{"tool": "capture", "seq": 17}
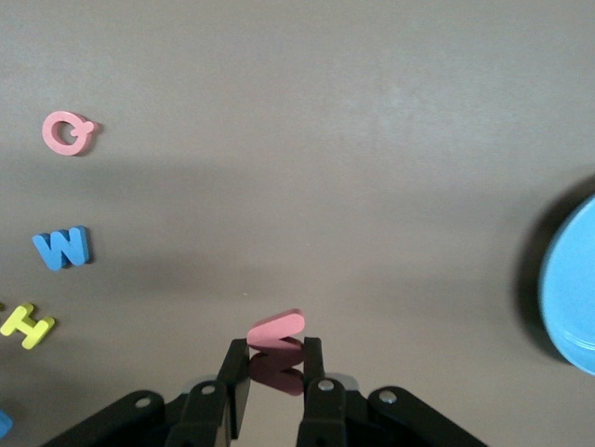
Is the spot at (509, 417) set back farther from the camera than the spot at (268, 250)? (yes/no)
yes
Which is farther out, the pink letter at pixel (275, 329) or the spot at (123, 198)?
the spot at (123, 198)
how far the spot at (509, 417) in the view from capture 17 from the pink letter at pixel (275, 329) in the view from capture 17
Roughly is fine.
0.34 m
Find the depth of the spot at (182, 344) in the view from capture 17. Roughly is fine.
0.32 m
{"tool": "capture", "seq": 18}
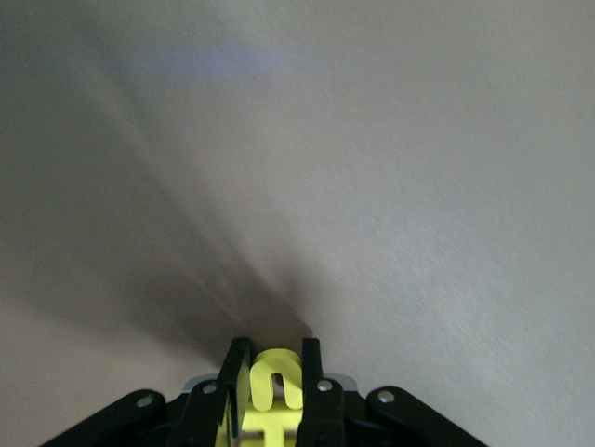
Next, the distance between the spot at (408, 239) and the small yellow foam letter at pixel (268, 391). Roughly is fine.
0.09 m
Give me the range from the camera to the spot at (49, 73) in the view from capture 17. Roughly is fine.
0.27 m
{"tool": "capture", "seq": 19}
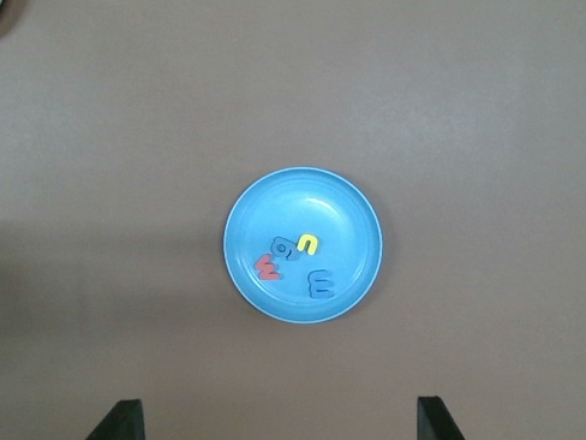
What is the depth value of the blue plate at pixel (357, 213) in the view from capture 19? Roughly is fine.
0.58 m
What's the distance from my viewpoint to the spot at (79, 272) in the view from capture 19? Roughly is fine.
0.63 m
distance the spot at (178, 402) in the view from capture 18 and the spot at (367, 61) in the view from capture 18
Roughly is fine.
0.14 m
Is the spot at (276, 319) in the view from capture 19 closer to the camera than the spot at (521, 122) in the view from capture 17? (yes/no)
no
